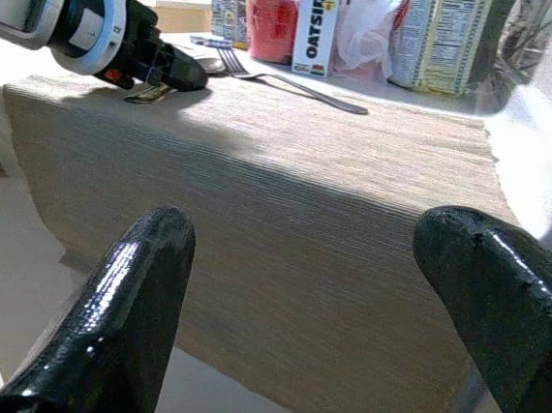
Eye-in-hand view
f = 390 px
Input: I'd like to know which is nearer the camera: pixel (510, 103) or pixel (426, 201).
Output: pixel (426, 201)
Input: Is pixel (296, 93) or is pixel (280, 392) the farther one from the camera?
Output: pixel (296, 93)
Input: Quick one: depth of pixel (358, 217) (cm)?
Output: 18.2 cm
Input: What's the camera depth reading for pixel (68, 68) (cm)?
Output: 25.9 cm
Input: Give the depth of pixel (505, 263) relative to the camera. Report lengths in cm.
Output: 7.2 cm
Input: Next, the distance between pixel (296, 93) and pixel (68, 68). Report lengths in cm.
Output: 19.6 cm
